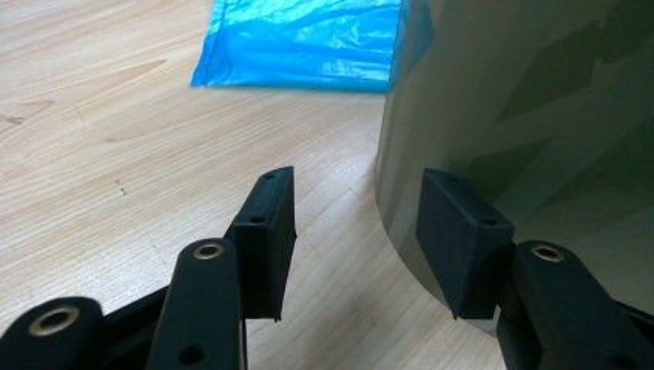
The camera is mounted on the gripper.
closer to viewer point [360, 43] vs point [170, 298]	Point [170, 298]
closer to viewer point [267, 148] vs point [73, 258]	Point [73, 258]
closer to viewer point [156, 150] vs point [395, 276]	Point [395, 276]
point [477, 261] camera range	7 centimetres
